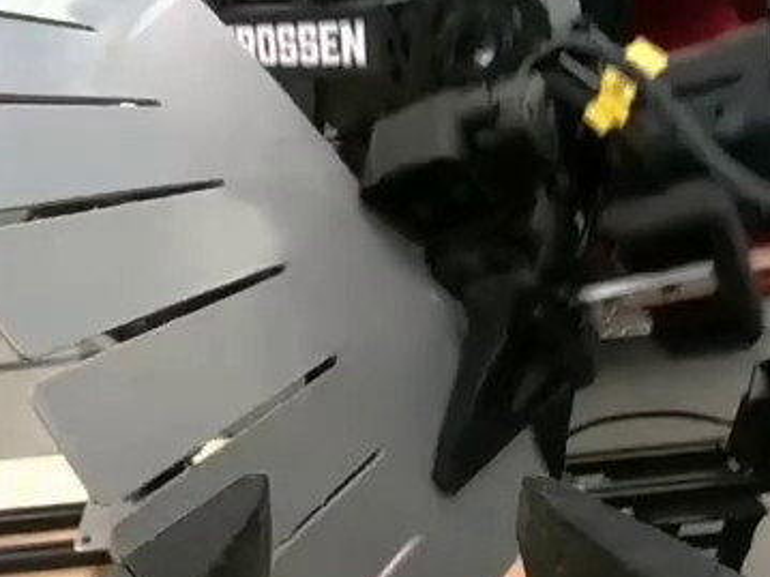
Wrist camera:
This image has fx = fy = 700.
required vertical gripper shift to the panel slat at <76, 273>, wrist frame:
25 millimetres up
the panel slat at <76, 273> L/R of the jaws:
left
